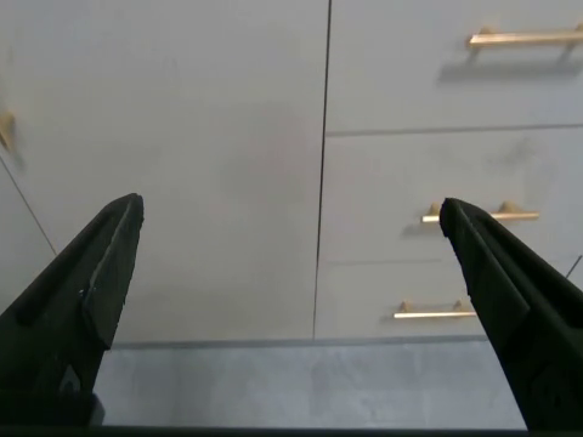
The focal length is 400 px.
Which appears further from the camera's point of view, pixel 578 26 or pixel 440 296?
pixel 440 296

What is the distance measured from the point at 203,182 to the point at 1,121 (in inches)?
8.12

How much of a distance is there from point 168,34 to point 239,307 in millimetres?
383

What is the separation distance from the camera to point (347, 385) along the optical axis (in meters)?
0.702

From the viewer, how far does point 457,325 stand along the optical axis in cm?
63.0

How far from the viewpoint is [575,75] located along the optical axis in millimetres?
375

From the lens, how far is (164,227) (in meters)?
0.472

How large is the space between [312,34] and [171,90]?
0.135 m

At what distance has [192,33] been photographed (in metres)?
0.328

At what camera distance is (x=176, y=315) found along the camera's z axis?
0.594 meters

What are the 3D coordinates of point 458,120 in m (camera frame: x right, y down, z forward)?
(0.162, -0.095, 0.397)

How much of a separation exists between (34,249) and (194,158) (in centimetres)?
26.6

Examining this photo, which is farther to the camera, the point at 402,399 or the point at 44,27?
the point at 402,399

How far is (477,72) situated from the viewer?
0.366m

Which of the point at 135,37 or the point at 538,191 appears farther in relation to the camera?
the point at 538,191

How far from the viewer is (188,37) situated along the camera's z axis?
0.330 metres

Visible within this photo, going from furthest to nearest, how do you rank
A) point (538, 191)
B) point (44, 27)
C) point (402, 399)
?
1. point (402, 399)
2. point (538, 191)
3. point (44, 27)

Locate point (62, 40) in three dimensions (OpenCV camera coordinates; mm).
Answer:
(-196, -153, 326)

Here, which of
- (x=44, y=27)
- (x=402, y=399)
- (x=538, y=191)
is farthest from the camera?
(x=402, y=399)

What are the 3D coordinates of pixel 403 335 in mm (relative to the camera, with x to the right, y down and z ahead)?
(177, 186, 641)

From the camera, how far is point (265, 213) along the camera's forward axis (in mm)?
462

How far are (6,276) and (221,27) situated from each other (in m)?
0.458

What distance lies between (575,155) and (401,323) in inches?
12.56
